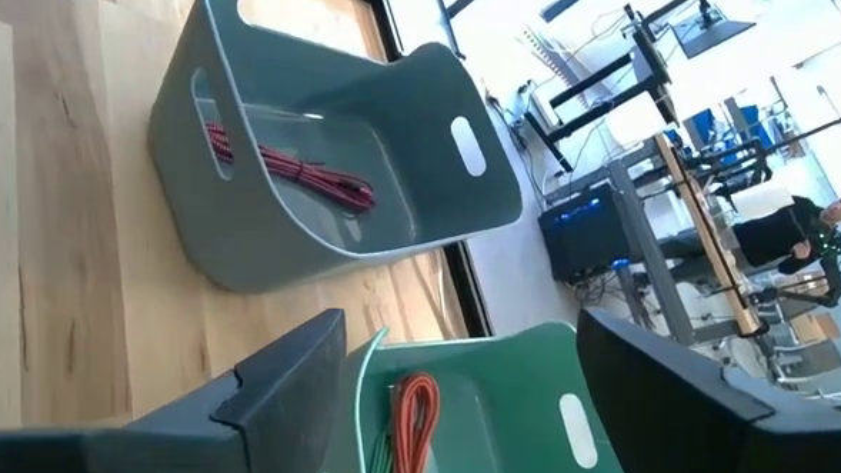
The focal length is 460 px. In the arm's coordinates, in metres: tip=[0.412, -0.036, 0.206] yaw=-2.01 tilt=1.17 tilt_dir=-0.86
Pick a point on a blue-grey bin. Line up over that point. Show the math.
Blue-grey bin: pixel (357, 115)
Going straight down, the gripper lands at: (151, 462)
Gap right in the picture: about 0.076 m
Gap up in the picture: about 0.330 m
Picture right, in the arm's axes = (cos(yaw), sin(yaw)) = (cos(-2.01), sin(-2.01)) = (-0.425, -0.905)
Picture up, in the arm's axes = (-sin(yaw), cos(yaw)) = (0.905, -0.425)
Move = gap right * picture right + gap up * picture up = 0.076 * (-0.425, -0.905) + 0.330 * (0.905, -0.425) = (0.266, -0.209) m
New position = tip + move = (0.412, -0.036) + (0.266, -0.209) = (0.678, -0.245) m
Length of the move = sqrt(0.266^2 + (-0.209)^2) = 0.338 m
Lined up before the move (within 0.02 m)? 0.338 >= 0.02, so no
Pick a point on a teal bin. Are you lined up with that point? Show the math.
Teal bin: pixel (507, 457)
Going straight down, the gripper lands at: (151, 462)
Gap right in the picture: about 0.299 m
Gap up in the picture: about 0.049 m
Picture right, in the arm's axes = (cos(yaw), sin(yaw)) = (cos(-2.01), sin(-2.01)) = (-0.425, -0.905)
Picture up, in the arm's axes = (-sin(yaw), cos(yaw)) = (0.905, -0.425)
Move = gap right * picture right + gap up * picture up = 0.299 * (-0.425, -0.905) + 0.049 * (0.905, -0.425) = (-0.083, -0.291) m
New position = tip + move = (0.412, -0.036) + (-0.083, -0.291) = (0.329, -0.327) m
Length of the move = sqrt((-0.083)^2 + (-0.291)^2) = 0.303 m
Lined up (within 0.02 m)? 0.303 >= 0.02, so no
